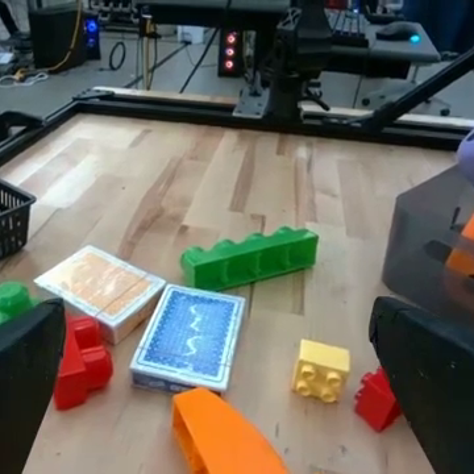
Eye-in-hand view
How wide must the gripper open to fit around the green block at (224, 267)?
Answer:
40mm
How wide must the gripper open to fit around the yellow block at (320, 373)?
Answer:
31mm
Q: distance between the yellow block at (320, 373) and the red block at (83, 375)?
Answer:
150mm
